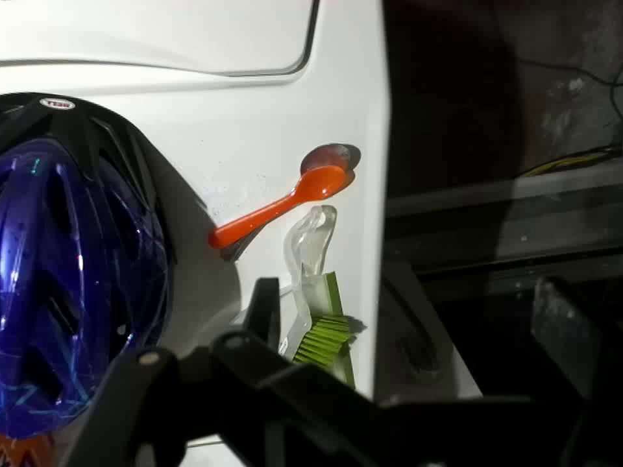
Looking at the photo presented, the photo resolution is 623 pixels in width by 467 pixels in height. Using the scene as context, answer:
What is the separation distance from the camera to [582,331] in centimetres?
13.0

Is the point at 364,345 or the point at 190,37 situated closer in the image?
the point at 190,37

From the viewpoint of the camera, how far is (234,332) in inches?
4.61

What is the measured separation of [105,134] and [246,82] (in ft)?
0.430

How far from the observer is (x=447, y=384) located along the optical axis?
1.045 metres

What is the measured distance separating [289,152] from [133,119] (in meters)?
0.146

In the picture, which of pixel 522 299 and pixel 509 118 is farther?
pixel 522 299

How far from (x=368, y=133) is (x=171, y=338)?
32.6 centimetres

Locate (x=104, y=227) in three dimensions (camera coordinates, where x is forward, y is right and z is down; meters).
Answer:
(0.377, -0.162, -0.004)

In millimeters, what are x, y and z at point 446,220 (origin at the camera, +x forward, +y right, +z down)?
(1520, 432, -43)

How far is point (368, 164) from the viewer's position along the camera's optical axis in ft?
1.592

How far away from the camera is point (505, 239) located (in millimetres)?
1588

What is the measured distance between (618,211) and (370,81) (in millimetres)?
1501

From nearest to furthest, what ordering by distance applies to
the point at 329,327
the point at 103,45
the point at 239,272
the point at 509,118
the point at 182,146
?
the point at 103,45 → the point at 182,146 → the point at 239,272 → the point at 329,327 → the point at 509,118

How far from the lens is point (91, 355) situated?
37.1cm

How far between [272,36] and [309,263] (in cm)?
24.1

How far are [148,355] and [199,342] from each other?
1.578 feet

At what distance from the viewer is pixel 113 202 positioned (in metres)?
0.398

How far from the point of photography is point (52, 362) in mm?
363

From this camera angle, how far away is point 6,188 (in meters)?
0.355

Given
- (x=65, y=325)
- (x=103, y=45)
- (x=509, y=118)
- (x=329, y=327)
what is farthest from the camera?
(x=509, y=118)

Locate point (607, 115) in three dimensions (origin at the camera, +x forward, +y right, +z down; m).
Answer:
(1.401, 0.879, -0.352)

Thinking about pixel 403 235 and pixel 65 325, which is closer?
pixel 65 325
